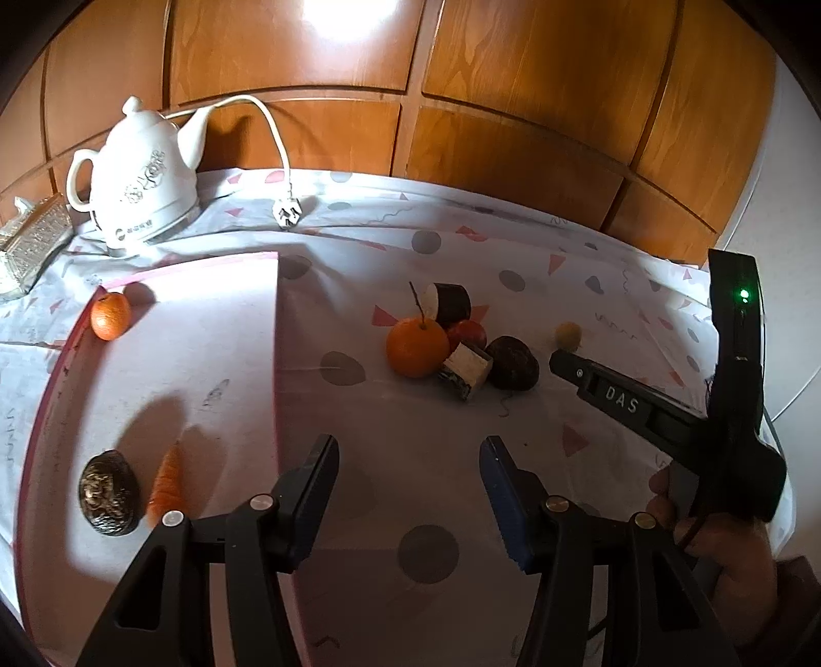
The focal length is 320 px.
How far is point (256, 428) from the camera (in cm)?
16.0
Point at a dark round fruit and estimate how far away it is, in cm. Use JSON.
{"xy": [514, 371], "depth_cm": 20.5}
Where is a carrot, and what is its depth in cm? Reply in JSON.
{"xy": [167, 492], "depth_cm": 11.0}
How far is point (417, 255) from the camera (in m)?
0.308
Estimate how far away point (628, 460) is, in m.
0.194
